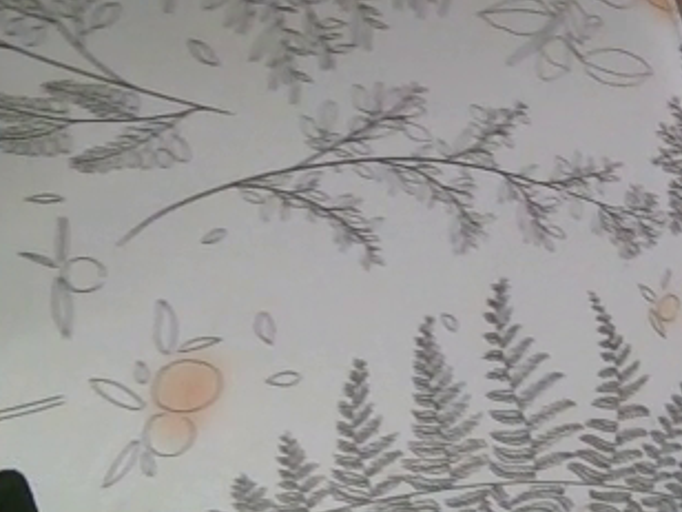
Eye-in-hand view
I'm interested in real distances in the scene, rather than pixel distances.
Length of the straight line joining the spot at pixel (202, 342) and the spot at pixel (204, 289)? 1.1 centimetres
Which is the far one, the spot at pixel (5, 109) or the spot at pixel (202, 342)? The spot at pixel (202, 342)
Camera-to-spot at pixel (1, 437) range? 16.0 centimetres
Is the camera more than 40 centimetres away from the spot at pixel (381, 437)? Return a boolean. False
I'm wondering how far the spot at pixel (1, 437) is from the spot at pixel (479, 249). 10.0 centimetres
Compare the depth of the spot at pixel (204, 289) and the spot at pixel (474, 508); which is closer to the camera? The spot at pixel (204, 289)
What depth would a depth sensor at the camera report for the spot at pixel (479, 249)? 19.1 centimetres
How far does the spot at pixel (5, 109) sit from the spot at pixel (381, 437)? 10.3 centimetres
